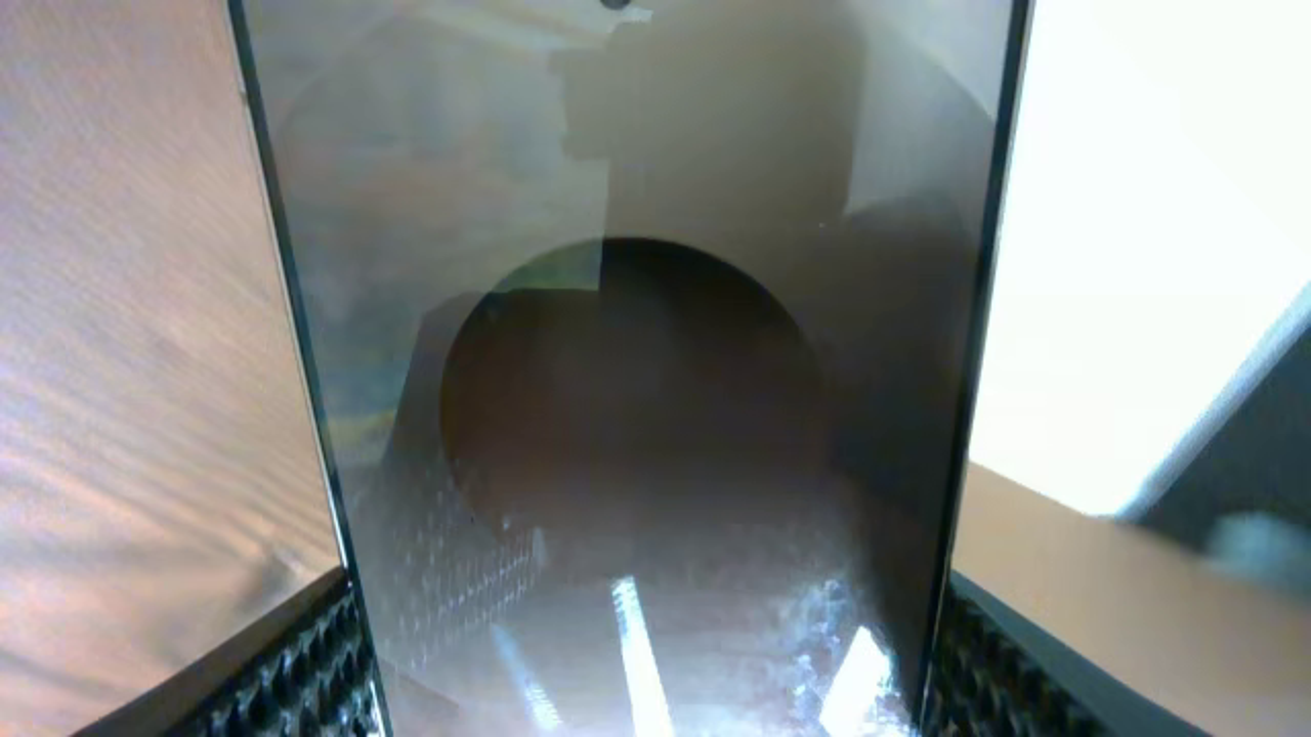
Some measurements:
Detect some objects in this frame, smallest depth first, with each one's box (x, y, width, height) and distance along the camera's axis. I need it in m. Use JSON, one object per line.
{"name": "black object", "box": [231, 0, 797, 712], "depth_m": 0.067}
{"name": "black object", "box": [1127, 289, 184, 264], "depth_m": 0.665}

